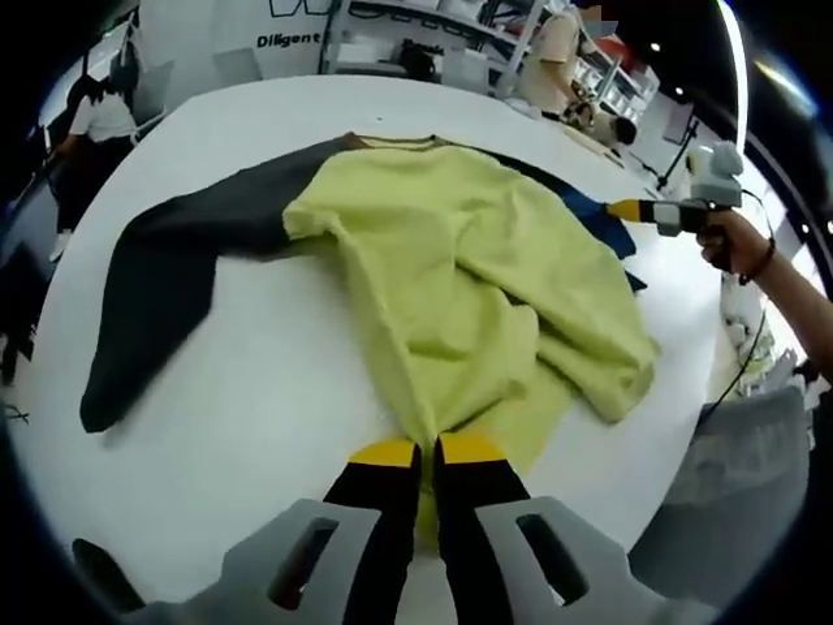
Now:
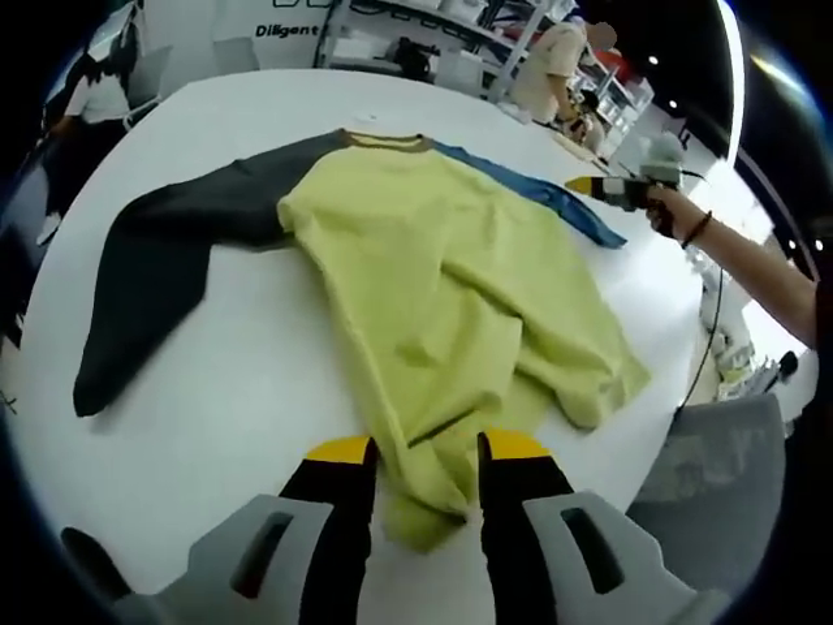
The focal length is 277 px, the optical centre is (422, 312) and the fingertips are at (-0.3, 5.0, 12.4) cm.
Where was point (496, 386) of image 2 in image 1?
[520, 378]
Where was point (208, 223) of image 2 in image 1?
[214, 234]
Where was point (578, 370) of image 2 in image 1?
[601, 363]
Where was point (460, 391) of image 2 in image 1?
[485, 384]
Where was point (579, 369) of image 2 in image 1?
[603, 361]
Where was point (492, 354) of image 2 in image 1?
[514, 350]
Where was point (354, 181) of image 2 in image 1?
[366, 184]
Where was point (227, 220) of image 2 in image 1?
[232, 230]
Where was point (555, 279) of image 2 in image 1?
[574, 271]
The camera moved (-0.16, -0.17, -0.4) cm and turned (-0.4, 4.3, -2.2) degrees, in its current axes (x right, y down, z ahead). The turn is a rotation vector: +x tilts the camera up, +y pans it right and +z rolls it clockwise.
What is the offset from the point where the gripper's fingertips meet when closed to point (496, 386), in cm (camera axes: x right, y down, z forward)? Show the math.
In image 1: (520, 378)
Lens distortion: small
Without the rotation = (520, 378) rotated by (0.4, -4.3, 2.2) degrees = (495, 378)
Shift in y = 378 − 386 = -8 px, too small to triangulate
Depth by eye ≈ 15.3 cm
Right of the camera ≈ 4.3 cm
Down from the camera ≈ 4.3 cm
From the fingertips = (right, down, depth) − fingertips = (4.3, 4.3, 15.3) − (-0.3, 5.0, 12.4) = (4.6, -0.7, 2.9) cm
Would the fingertips close on that exact spot? no
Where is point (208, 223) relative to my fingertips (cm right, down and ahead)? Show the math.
In image 1: (214, 234)
Lens distortion: too large to triangulate
Depth by eye ≈ 14.8 cm
Right of the camera ≈ -15.5 cm
Down from the camera ≈ -6.5 cm
From the fingertips = (right, down, depth) − fingertips = (-15.5, -6.5, 14.8) − (-0.3, 5.0, 12.4) = (-15.2, -11.5, 2.4) cm
Would the fingertips close on that exact spot? no
